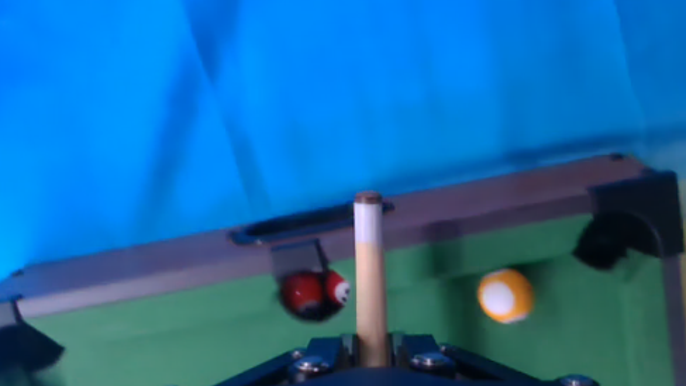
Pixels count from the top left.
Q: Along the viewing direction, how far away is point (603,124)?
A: The camera is 0.349 meters from point (603,124).
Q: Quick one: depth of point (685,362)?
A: About 0.306 meters.
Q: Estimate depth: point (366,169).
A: The depth is 0.363 meters.
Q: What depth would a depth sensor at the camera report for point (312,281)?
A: I'd estimate 0.355 meters.
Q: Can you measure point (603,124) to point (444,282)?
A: Just about 0.130 meters.
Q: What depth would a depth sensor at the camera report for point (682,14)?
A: That's 0.334 meters.
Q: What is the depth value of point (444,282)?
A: Maybe 0.319 meters.
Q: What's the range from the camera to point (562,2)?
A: Roughly 0.336 meters from the viewpoint.
